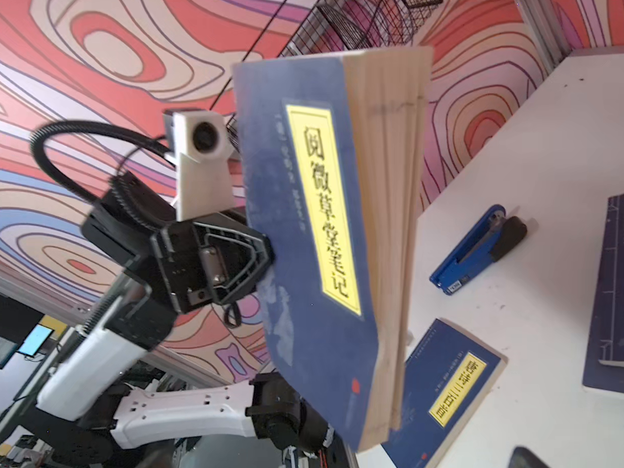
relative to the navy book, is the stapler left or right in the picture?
right
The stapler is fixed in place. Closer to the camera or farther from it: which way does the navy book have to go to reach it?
farther
